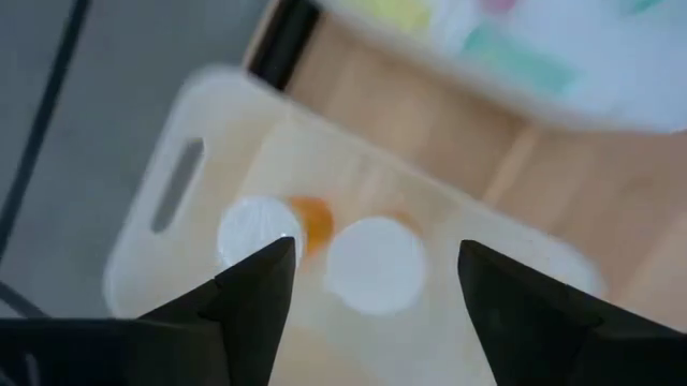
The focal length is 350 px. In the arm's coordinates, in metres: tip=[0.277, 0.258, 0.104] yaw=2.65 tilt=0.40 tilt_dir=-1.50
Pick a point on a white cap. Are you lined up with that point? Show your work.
White cap: at (376, 258)
Going straight down, the gripper lands at: (387, 246)
Gap right in the image ≈ -0.004 m
Gap up in the image ≈ -0.005 m
Image right, in the arm's axes = (cos(yaw), sin(yaw)) = (cos(2.65), sin(2.65)) = (-0.882, 0.472)
Image up, in the arm's axes = (-sin(yaw), cos(yaw)) = (-0.472, -0.882)
Move = gap right · image right + gap up · image up = -0.004 · (-0.882, 0.472) + (-0.005) · (-0.472, -0.882) = (0.006, 0.003) m
New position = tip + move = (0.277, 0.258) + (0.006, 0.003) = (0.283, 0.261) m
Length of the move = √(0.006² + 0.003²) = 0.007 m
Lined up (within 0.02 m)? 0.007 < 0.02, so yes
